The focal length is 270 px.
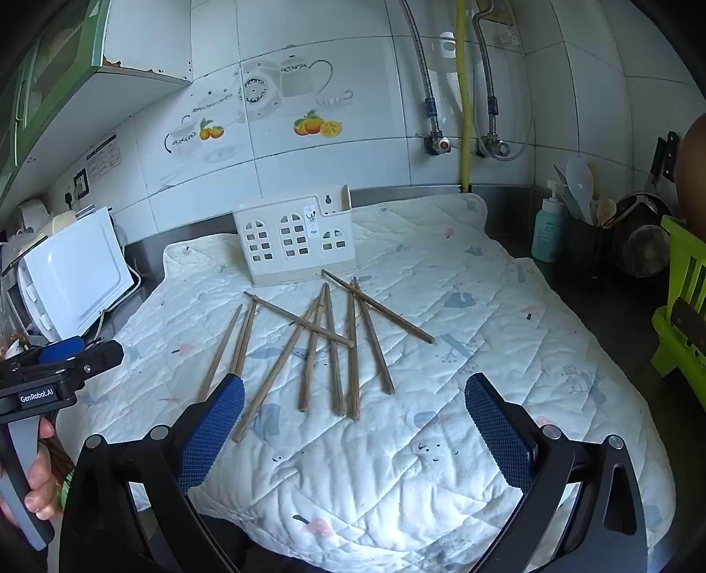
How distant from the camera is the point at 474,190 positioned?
1.704 ft

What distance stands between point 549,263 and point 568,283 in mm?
80

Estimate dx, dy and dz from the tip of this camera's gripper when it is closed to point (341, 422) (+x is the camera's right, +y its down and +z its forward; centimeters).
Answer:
(-1.1, 7.0, 8.8)

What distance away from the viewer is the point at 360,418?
8.64 inches

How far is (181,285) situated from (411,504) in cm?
59.5

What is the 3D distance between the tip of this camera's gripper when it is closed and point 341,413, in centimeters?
11.4

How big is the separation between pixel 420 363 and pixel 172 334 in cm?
36.9

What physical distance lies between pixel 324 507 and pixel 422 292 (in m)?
0.304

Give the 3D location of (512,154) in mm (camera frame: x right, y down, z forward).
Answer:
(367, -334, 479)

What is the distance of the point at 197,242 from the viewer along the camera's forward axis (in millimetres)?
570

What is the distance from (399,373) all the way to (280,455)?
137 millimetres

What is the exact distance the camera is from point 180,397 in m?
0.253

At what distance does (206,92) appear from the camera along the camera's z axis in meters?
0.411

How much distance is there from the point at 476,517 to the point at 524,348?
7.45 inches

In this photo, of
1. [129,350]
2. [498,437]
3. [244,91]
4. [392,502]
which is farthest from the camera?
[244,91]

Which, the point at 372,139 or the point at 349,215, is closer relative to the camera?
the point at 349,215

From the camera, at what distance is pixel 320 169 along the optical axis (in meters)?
0.530

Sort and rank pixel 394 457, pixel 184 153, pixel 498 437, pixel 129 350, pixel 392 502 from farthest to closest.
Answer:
pixel 184 153 > pixel 129 350 > pixel 394 457 > pixel 392 502 > pixel 498 437

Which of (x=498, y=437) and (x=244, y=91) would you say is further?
(x=244, y=91)

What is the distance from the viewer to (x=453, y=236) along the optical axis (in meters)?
0.546

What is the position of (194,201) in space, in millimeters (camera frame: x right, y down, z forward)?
(-386, -241, 553)

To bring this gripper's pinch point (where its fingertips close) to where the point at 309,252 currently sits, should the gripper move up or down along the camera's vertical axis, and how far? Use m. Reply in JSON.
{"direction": "up", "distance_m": 0.114}

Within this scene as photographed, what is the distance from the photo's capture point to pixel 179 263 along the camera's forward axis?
588 mm

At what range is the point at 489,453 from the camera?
166 millimetres

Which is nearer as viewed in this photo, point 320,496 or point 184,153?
point 320,496

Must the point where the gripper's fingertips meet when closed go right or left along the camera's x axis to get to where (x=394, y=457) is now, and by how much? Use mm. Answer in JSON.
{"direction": "right", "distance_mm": 31}

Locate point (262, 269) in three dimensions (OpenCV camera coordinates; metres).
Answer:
(-0.155, -0.053, 0.449)
